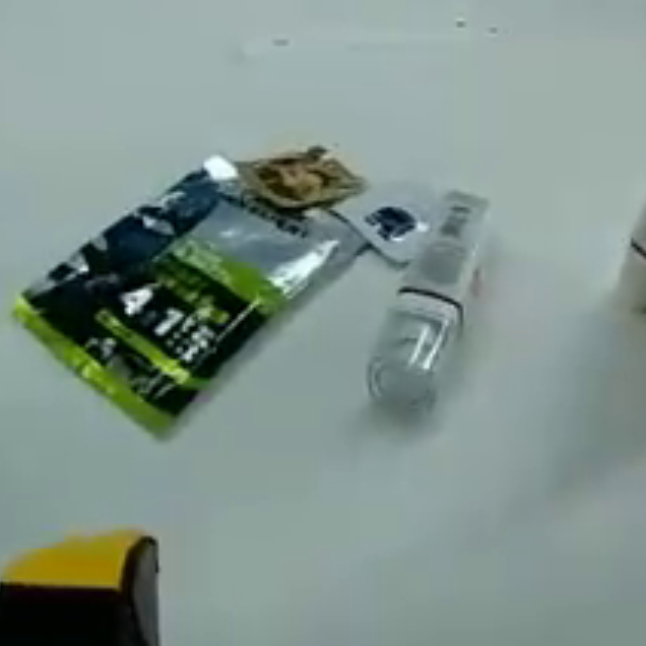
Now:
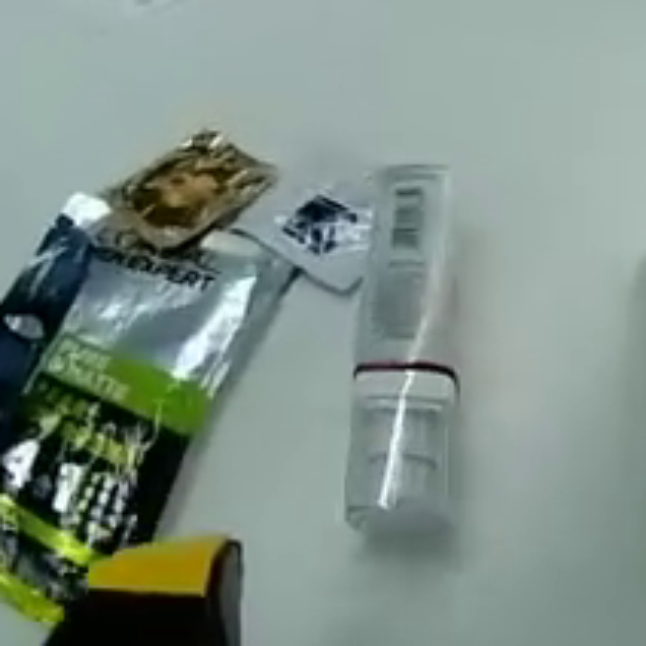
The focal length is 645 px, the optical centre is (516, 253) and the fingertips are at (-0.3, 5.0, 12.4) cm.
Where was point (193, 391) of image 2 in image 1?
[278, 293]
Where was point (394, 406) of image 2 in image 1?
[426, 316]
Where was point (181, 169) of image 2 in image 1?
[297, 165]
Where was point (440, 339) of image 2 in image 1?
[462, 297]
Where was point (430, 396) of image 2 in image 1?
[449, 318]
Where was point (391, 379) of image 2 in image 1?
[427, 301]
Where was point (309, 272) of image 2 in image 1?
[377, 247]
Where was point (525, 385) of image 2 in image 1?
[506, 360]
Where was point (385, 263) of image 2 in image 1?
[434, 243]
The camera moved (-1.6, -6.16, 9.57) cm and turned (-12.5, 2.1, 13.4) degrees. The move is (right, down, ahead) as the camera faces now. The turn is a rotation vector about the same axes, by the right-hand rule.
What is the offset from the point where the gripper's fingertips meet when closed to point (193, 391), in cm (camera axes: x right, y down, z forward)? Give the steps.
In image 1: (278, 293)
Lens distortion: noticeable, but triangulation still works here
Without the rotation = (278, 293) rotated by (12.5, -2.1, -13.4) degrees = (250, 210)
Disparity in y = 210 - 391 = -181 px
Pixels from centre = 210 - 253 = -43 px
Depth = (focal length * move down - pixels from centre * move ahead) / disparity = (645 * (-6.16) - (-43) * 9.57) / (-181) = (-3973.2 - (-411.51)) / (-181) = -3561.69 / (-181) = 19.7 cm
Right of the camera: about -11.0 cm
Down from the camera: about 4.7 cm
From the fingertips = (right, down, depth) - fingertips = (-11.0, 4.7, 19.7) - (-0.3, 5.0, 12.4) = (-10.7, -0.3, 7.3) cm
Between the fingers? no
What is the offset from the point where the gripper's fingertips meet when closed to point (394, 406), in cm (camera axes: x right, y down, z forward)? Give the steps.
In image 1: (426, 316)
Lens distortion: small
Without the rotation = (426, 316) rotated by (12.5, -2.1, -13.4) degrees = (403, 198)
Disparity in y = 198 - 406 = -208 px
Pixels from centre = 198 - 253 = -55 px
Depth = (focal length * move down - pixels from centre * move ahead) / disparity = (645 * (-6.16) - (-55) * 9.57) / (-208) = (-3973.2 - (-526.35)) / (-208) = -3446.85 / (-208) = 16.6 cm
Right of the camera: about -3.2 cm
Down from the camera: about 4.1 cm
From the fingertips = (right, down, depth) - fingertips = (-3.2, 4.1, 16.6) - (-0.3, 5.0, 12.4) = (-2.9, -0.9, 4.2) cm
Between the fingers? no
